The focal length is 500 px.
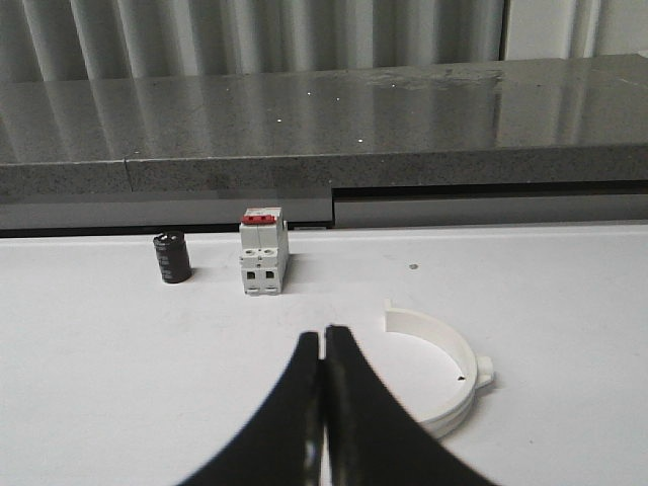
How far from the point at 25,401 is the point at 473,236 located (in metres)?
0.448

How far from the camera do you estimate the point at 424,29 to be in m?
0.995

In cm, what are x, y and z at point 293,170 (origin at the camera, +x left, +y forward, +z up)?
(3.1, 55.1, 6.7)

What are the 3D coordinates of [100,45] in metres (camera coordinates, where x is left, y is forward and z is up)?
(0.472, 1.079, 0.399)

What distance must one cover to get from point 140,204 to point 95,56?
661 mm

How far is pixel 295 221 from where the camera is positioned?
59.9cm

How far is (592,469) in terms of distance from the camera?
0.293 m

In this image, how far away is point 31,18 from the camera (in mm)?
1049

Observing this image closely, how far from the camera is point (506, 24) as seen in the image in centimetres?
99.4

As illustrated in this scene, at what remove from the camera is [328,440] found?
0.100 metres

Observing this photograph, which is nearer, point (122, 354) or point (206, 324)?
point (122, 354)

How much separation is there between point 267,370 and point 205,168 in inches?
10.24

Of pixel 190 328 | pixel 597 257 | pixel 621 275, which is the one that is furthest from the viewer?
pixel 597 257

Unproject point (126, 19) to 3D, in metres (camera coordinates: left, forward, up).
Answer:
(0.400, 1.035, 0.435)

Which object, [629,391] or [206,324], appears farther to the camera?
[206,324]

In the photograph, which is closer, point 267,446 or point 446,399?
point 267,446

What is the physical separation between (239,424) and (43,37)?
1057mm

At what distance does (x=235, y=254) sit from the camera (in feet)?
1.808

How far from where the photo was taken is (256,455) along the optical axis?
0.221ft

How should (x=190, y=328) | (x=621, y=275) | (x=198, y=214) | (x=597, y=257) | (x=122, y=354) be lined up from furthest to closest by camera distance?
(x=198, y=214)
(x=597, y=257)
(x=621, y=275)
(x=190, y=328)
(x=122, y=354)

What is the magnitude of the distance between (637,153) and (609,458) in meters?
0.344

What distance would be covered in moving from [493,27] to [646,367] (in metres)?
0.815

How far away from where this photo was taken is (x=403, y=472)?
6.2 cm
